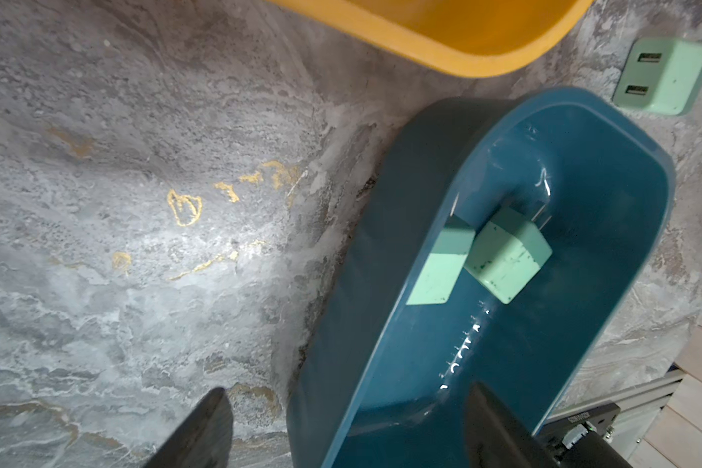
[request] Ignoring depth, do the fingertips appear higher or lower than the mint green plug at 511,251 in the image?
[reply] Lower.
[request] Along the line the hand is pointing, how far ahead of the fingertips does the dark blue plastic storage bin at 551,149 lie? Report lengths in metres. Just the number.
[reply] 0.128
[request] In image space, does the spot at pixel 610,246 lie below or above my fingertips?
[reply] Above.
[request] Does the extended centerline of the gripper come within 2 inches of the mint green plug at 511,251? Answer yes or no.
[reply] No.
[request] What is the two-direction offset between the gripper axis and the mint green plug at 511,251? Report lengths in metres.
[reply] 0.095 to the right / 0.024 down
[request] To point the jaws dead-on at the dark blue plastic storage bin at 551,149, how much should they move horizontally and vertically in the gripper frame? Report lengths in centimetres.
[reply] 11.9 to the right / 2.6 up
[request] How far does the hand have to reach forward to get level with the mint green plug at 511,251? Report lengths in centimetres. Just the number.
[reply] 10.1
